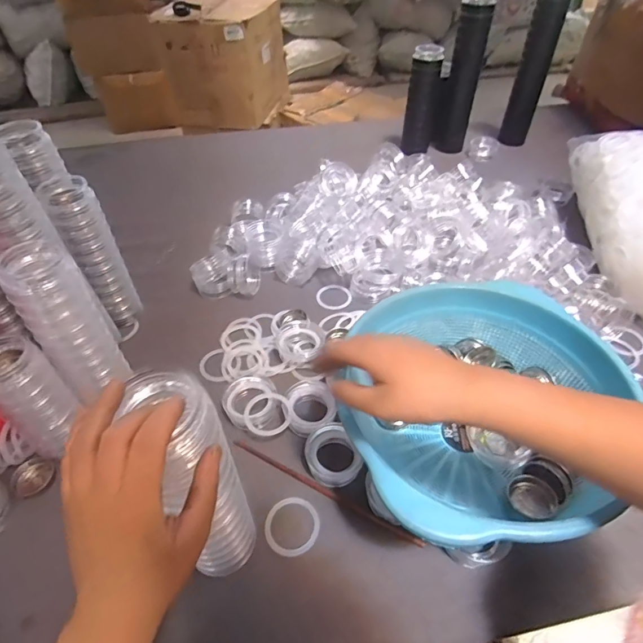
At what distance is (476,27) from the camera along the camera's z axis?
91.1 centimetres

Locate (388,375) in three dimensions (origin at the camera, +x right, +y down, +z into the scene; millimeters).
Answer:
(48, 39, 310)

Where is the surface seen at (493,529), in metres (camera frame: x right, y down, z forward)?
(0.129, 0.156, 0.322)

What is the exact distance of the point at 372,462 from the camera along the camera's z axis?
0.358 meters

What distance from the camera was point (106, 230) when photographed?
61.5cm

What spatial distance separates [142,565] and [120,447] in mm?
63

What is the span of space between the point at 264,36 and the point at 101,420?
6.899 ft

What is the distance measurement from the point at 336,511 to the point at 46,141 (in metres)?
0.591

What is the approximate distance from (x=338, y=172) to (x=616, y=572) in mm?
714

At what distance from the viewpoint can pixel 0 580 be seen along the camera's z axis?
41.8cm

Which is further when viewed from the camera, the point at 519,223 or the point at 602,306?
the point at 519,223

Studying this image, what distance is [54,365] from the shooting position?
0.476 meters

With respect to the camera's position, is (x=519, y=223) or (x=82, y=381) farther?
(x=519, y=223)

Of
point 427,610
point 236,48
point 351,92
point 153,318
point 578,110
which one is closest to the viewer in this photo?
point 427,610

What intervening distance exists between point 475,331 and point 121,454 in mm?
430

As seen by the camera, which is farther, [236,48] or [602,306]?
[236,48]

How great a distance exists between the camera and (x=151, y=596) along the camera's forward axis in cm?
24.0

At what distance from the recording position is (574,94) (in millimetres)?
1286

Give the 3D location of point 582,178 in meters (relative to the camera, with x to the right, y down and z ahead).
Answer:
(0.522, -0.286, 0.857)

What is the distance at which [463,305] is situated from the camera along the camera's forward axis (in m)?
0.518

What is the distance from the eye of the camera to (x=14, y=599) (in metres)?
0.422

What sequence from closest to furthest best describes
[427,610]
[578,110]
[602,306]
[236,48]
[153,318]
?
[427,610], [602,306], [153,318], [578,110], [236,48]

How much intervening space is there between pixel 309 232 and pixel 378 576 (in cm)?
51.8
